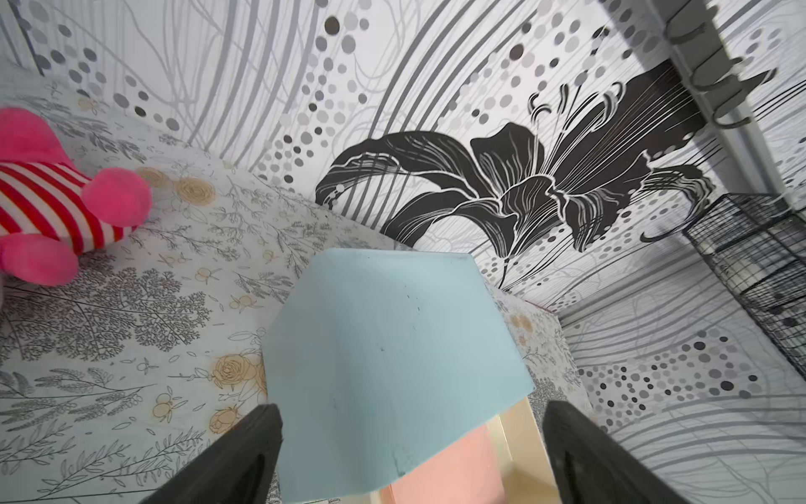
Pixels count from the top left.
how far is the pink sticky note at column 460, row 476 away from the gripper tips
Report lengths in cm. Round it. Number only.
16
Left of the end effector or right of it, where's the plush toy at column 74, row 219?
left
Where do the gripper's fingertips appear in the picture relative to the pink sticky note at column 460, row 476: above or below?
above
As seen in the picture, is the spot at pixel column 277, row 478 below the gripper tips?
yes
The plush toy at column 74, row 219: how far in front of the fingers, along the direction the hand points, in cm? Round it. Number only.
13
